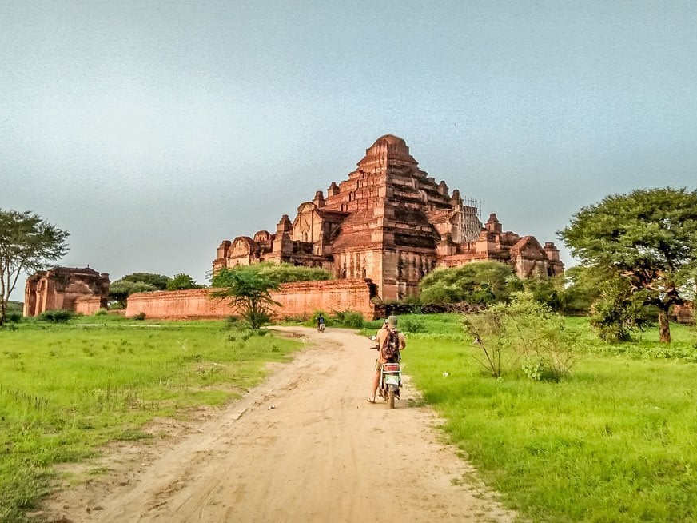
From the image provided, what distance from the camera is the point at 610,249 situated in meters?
19.9

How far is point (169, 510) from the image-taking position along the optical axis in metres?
4.22

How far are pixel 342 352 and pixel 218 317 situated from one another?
70.1 ft

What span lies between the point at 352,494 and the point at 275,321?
29.6 m

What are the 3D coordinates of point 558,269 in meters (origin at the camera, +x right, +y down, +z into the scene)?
(16.42, 0.66, 47.42)

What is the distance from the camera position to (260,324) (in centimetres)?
2735

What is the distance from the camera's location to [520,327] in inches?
438

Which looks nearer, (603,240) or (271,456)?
(271,456)

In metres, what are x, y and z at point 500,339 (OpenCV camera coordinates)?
(2.84, 1.45, 11.26)

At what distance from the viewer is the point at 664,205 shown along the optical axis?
19842 mm

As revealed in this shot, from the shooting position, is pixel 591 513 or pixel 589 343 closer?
pixel 591 513

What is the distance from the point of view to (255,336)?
73.4 ft

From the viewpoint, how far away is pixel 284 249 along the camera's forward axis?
155ft

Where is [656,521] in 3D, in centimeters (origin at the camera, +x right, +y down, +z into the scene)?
(201, 170, 398)

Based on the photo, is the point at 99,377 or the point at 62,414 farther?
the point at 99,377

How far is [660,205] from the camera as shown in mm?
19870

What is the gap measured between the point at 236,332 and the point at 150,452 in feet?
59.5

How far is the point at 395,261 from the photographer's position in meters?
43.2

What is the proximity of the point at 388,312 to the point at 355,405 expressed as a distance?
23.1 meters

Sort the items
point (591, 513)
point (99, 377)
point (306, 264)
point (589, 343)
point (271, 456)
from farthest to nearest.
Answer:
1. point (306, 264)
2. point (589, 343)
3. point (99, 377)
4. point (271, 456)
5. point (591, 513)

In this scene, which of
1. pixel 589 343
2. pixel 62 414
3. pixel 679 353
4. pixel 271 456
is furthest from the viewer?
pixel 589 343

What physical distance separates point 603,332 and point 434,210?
3068 centimetres

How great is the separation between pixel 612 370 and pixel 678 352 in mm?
5310
